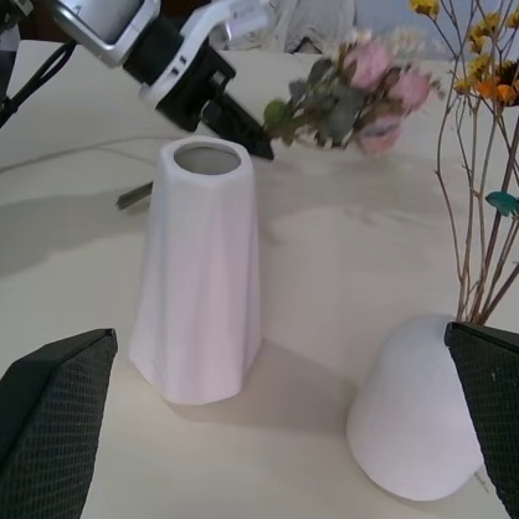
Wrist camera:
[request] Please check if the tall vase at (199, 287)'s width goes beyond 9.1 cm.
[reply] No
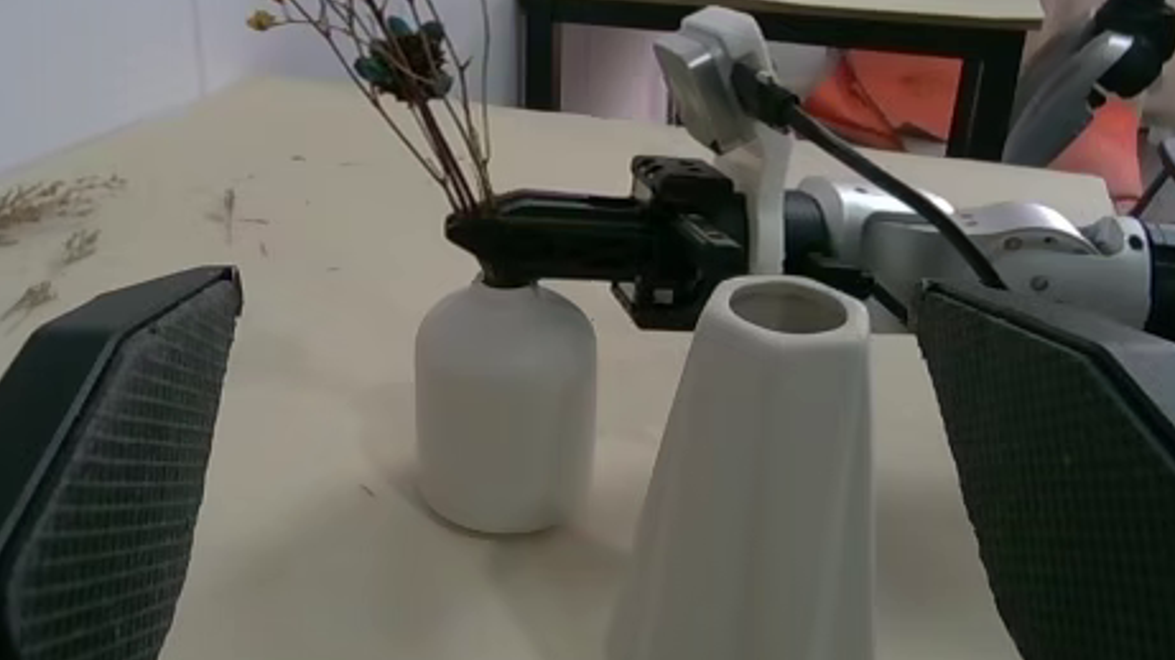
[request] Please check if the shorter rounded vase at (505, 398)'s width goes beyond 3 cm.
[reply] Yes
